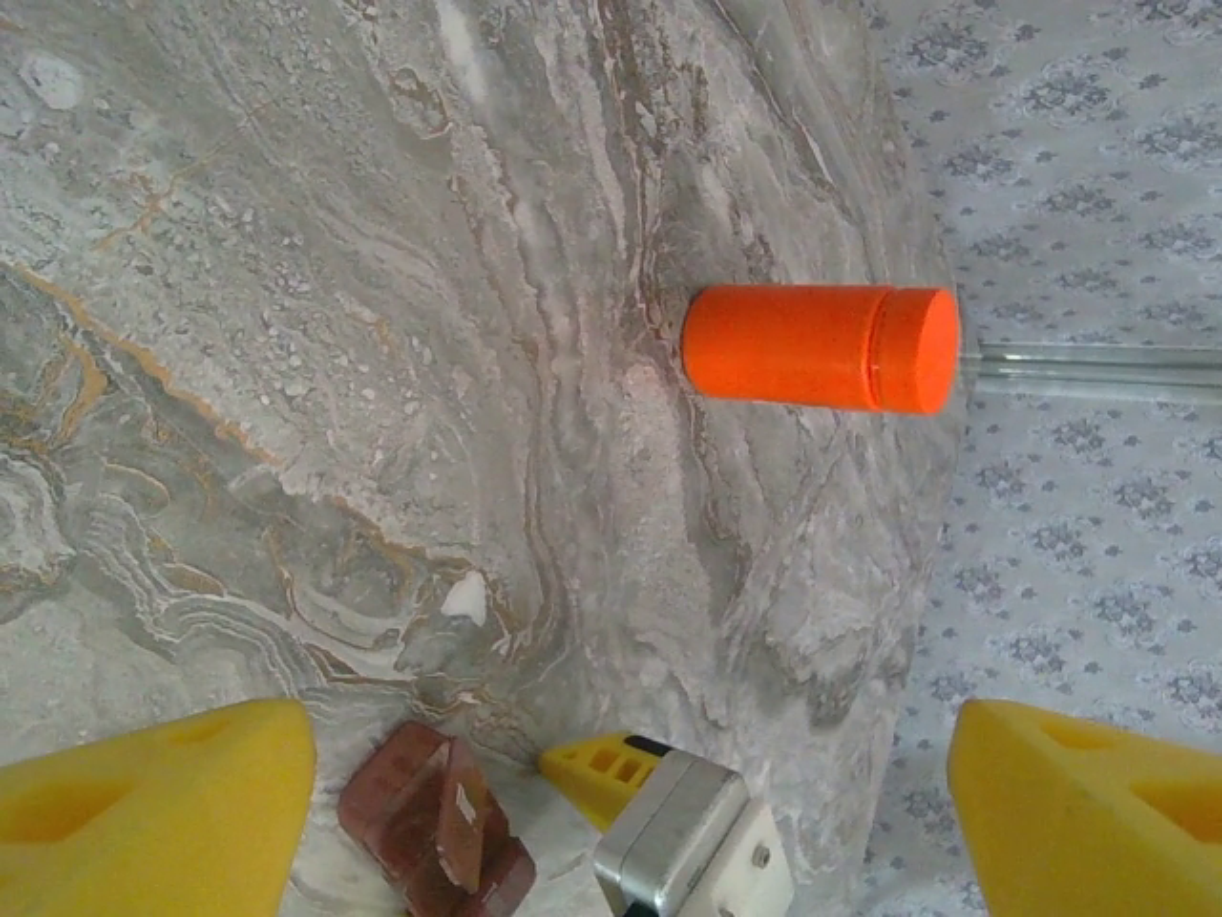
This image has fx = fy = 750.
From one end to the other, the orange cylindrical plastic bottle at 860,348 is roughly 11.6 cm.
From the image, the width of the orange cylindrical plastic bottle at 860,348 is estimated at 5.0 cm.
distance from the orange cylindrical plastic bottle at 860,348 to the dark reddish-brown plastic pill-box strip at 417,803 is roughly 22.4 cm
